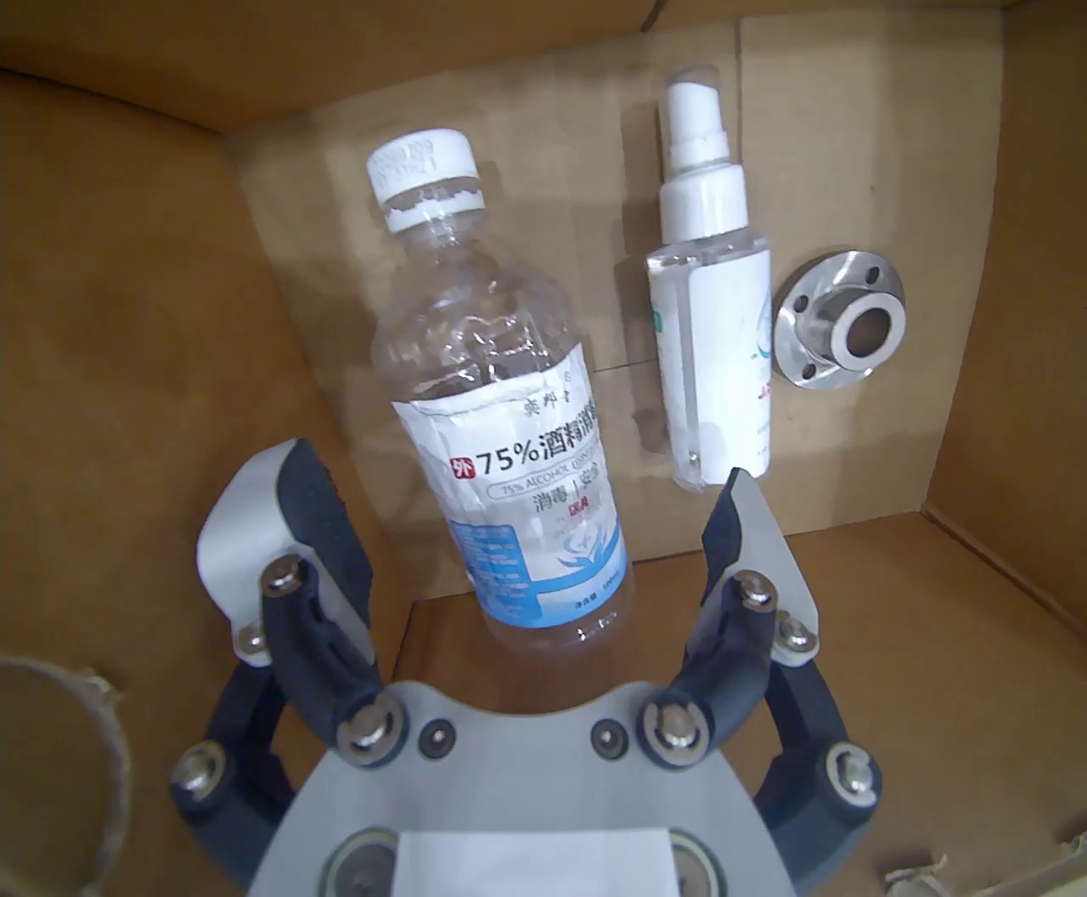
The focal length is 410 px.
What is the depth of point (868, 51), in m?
0.119
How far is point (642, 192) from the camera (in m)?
0.139
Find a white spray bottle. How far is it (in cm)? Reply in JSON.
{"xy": [713, 324], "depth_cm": 12.9}
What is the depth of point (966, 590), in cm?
16.5
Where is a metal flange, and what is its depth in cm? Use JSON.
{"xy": [841, 318], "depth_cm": 14.1}
